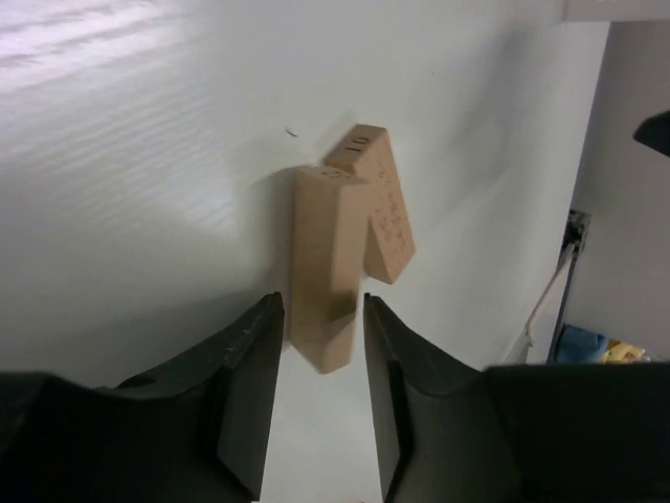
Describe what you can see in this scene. Two tan wooden blocks lie on a white surface, one partly overlapping the other, and the farther one has dark markings on its end. The two dark fingers of my gripper reach in from the bottom of the view. Off to the right, past the edge of the surface, there are some blue and yellow items in the background.
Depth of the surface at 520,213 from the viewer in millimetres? 397 millimeters.
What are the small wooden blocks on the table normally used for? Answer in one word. Playing
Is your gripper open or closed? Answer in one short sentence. My gripper is open.
